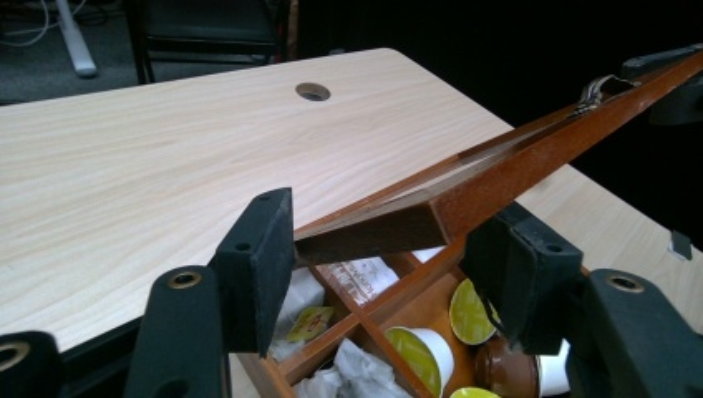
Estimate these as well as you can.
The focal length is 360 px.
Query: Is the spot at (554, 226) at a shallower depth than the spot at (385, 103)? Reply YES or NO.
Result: YES
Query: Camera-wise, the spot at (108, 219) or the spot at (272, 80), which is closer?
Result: Closer: the spot at (108, 219)
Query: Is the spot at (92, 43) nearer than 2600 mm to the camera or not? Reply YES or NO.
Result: YES
